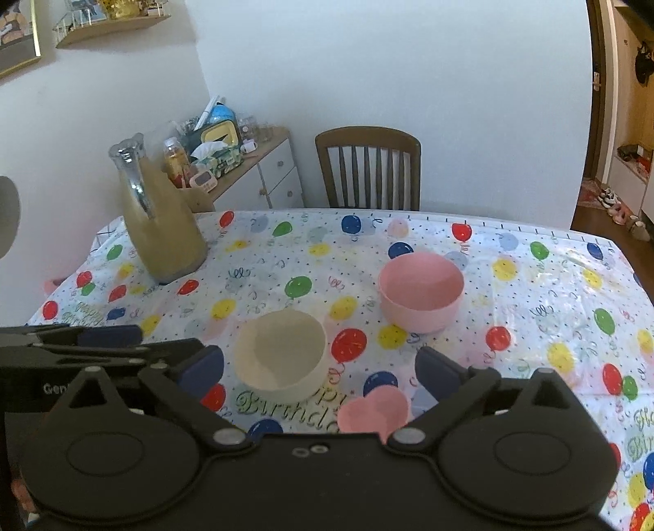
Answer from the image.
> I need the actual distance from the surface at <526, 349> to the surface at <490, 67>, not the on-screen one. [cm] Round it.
Roughly 104 centimeters.
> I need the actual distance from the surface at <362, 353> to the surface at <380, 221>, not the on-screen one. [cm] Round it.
Roughly 29 centimeters.
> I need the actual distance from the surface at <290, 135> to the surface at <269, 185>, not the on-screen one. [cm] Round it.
Roughly 31 centimeters.
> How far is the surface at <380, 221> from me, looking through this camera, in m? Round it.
Looks like 0.57 meters.
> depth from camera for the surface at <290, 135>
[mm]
I'd estimate 1227 millimeters.
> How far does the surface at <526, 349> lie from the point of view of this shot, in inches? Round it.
Depth: 13 inches.
